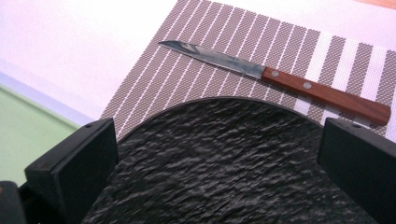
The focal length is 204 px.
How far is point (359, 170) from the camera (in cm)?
7.1
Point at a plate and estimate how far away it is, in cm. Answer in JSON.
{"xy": [220, 163], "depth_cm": 14.4}
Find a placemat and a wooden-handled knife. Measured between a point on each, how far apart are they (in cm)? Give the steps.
Placemat: pixel (154, 79), depth ≈ 19.3 cm
Wooden-handled knife: pixel (280, 79), depth ≈ 16.8 cm
Gap in the image plane ≈ 11.0 cm
Depth gap = 19.3 − 16.8 = 2.5 cm
Distance = √(gap in the image plane² + depth gap²) = √(11.0² + 2.5²) = 11.3 cm
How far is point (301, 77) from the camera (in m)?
0.17
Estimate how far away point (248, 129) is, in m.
0.15
